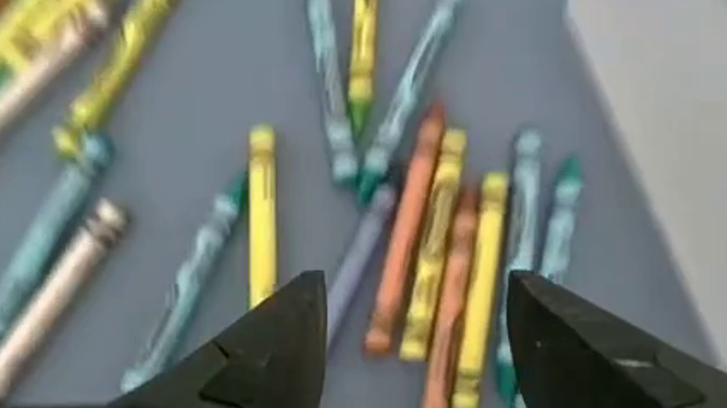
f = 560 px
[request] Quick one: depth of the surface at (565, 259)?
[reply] 188 mm
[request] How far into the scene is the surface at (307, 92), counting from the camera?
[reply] 198 mm
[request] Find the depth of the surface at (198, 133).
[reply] 192 mm
